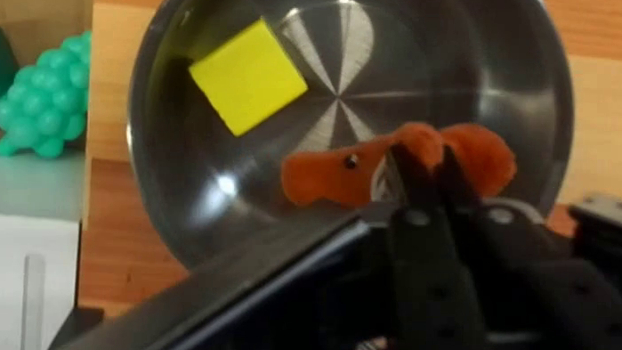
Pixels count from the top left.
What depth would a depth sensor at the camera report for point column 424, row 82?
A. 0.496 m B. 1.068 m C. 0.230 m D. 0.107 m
C
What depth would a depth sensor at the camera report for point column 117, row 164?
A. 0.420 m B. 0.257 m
B
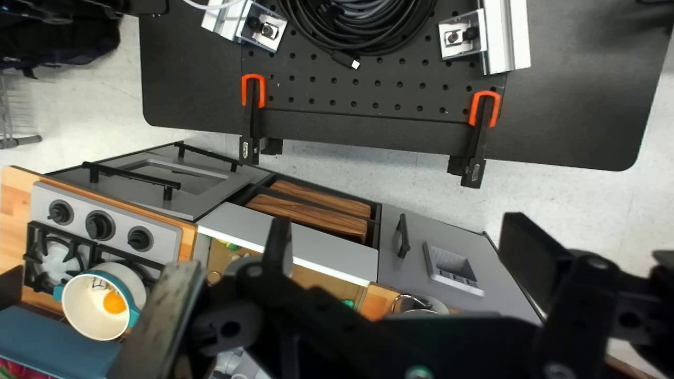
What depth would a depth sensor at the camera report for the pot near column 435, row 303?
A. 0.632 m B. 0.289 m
A
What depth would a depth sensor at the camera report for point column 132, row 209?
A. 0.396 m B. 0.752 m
B
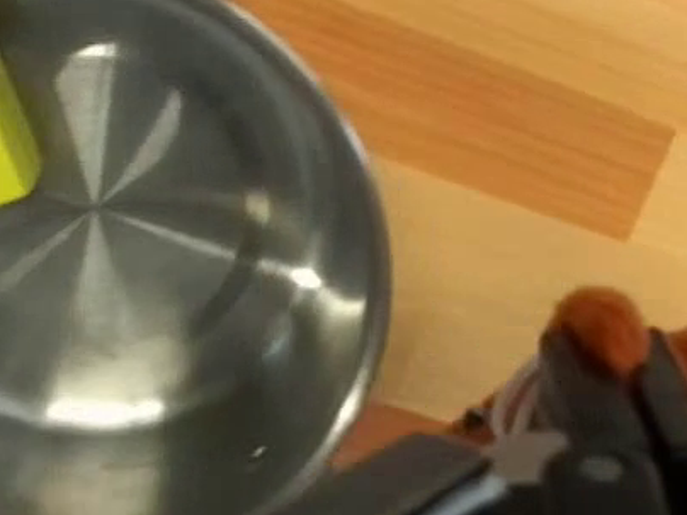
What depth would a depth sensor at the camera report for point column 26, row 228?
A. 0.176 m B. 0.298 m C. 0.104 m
B
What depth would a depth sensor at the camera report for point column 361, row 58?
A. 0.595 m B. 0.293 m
B
